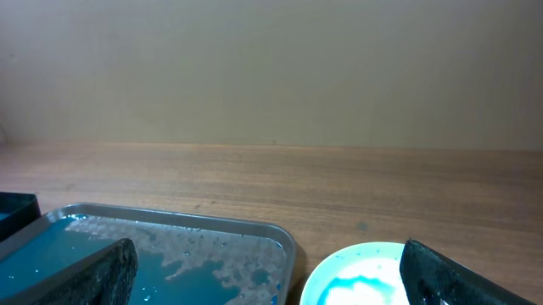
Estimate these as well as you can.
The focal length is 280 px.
the tray at [217, 261] sideways distance from gripper (metres):
0.063 left
remaining stroke from the gripper tips to the tray at [217, 261] (metres):
0.175
the plate at [355, 278] sideways distance from gripper (metres):
0.089 right
the plate at [355, 278] forward distance from tips along the gripper's axis (metres):
0.133
required vertical TCP shift to the plate at [355, 278], wrist frame (metres):
0.167 down
